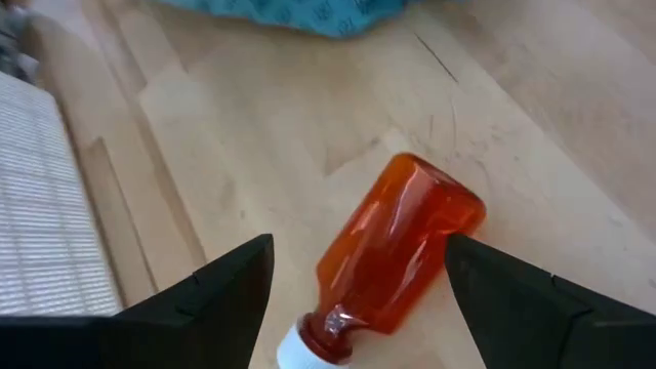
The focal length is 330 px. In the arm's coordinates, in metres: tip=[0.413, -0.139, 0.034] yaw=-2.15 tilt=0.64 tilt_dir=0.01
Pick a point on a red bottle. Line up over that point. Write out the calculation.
Red bottle: at (395, 251)
Spot straight below the gripper: (380, 245)
Offset right in the image ≈ 0.007 m
Offset up in the image ≈ -0.003 m
Image right, in the arm's axes = (cos(yaw), sin(yaw)) = (cos(-2.15), sin(-2.15)) = (-0.547, -0.837)
Image up, in the arm's axes = (-sin(yaw), cos(yaw)) = (0.837, -0.547)
Move = offset right × image right + offset up × image up = 0.007 × (-0.547, -0.837) + (-0.003) × (0.837, -0.547) = (-0.006, -0.004) m
Target = tip + move = (0.413, -0.139) + (-0.006, -0.004) = (0.407, -0.143) m
Length of the move = √((-0.006)² + (-0.004)²) = 0.007 m
Lined up already (within 0.02 m)? 0.007 < 0.02, so yes
